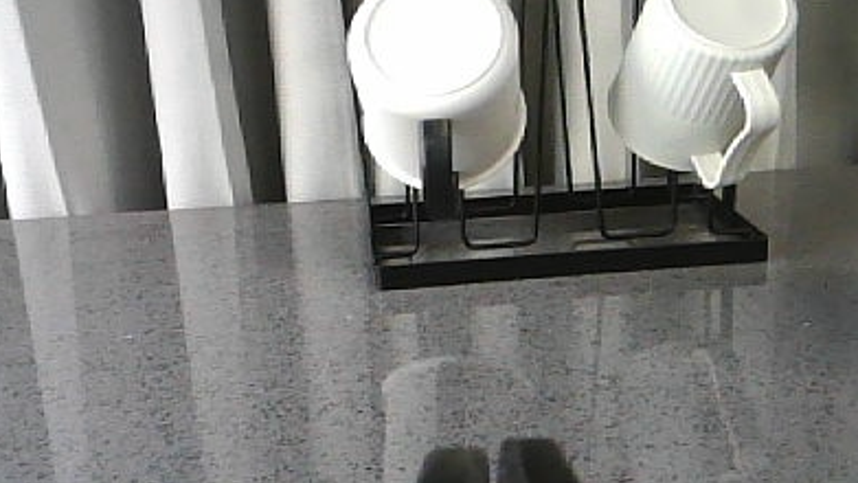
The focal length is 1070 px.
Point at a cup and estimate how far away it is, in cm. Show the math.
Location: (716, 25)
Edges: (633, 30), (776, 92)
Size in pixels = sqrt((776 - 633)^2 + (92 - 30)^2) = 156 px
Physical size: about 8.2 cm
Depth = focal length * physical size / size in pixels = 1070 * 8.2 / 156 = 56.2 cm
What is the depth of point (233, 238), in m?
0.690
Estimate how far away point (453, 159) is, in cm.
56.0
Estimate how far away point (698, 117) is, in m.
0.565
